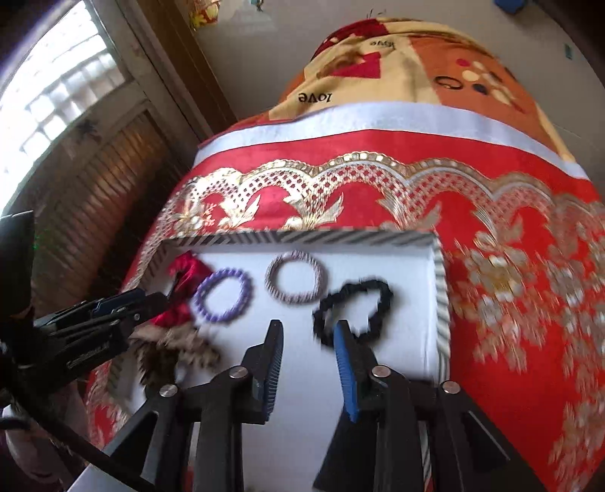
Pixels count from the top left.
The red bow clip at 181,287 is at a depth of 24 cm.
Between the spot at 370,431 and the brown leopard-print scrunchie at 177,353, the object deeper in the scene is the brown leopard-print scrunchie at 177,353.
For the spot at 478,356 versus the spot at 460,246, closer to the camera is the spot at 478,356.
